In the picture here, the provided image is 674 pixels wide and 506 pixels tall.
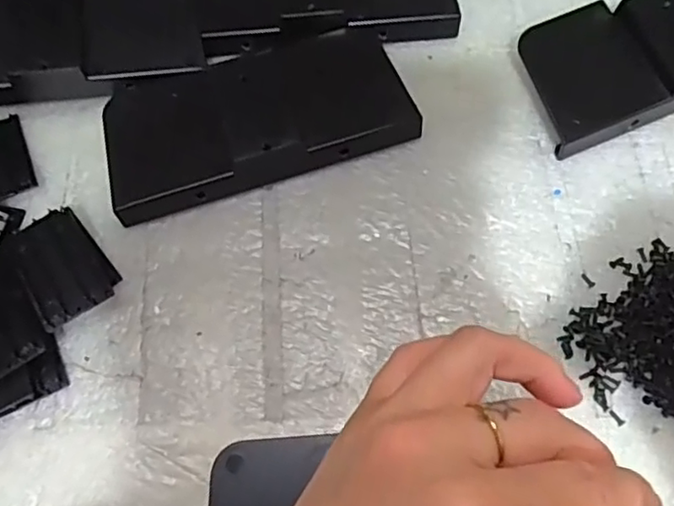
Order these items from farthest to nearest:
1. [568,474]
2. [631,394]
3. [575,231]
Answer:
1. [575,231]
2. [631,394]
3. [568,474]

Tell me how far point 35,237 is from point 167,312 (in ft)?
0.263

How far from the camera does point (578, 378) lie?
0.301 m

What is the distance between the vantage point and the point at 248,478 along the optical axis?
0.888 feet

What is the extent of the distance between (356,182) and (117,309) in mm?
141

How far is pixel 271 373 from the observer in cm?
30.8

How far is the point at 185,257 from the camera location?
33.1 centimetres

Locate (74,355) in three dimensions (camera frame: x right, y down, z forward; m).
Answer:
(-0.131, 0.051, 0.313)

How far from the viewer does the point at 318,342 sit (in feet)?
1.022

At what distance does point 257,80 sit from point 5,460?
22.5cm

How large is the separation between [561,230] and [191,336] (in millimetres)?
198

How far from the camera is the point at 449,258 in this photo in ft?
1.066

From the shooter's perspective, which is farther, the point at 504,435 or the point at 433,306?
the point at 433,306

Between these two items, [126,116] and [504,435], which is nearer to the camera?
[504,435]

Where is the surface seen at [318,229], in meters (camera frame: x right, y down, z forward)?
(-0.010, -0.012, 0.333)

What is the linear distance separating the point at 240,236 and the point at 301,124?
67mm

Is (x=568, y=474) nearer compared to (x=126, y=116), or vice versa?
(x=568, y=474)

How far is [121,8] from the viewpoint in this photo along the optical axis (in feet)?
1.170

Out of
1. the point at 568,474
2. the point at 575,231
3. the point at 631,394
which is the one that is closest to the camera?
the point at 568,474

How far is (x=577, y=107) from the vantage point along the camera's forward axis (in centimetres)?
33.3

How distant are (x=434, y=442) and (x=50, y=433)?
215mm

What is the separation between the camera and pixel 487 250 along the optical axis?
12.82 inches

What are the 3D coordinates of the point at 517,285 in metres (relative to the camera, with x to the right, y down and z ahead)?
(0.092, 0.017, 0.318)
